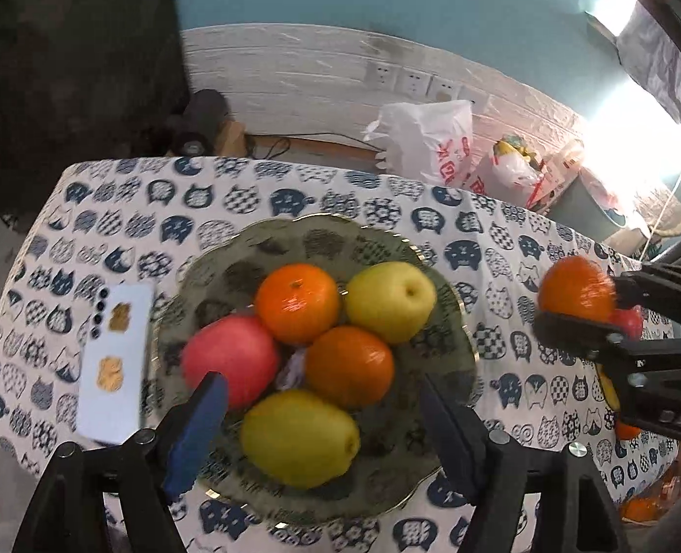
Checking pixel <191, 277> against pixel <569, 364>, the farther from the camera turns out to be pixel <569, 364>.
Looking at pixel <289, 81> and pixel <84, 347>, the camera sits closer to pixel <84, 347>.
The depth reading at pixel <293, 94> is 730 millimeters.
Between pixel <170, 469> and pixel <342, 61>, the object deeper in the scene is pixel <342, 61>.
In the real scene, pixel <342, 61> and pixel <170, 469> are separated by 843 millimeters, point to point.
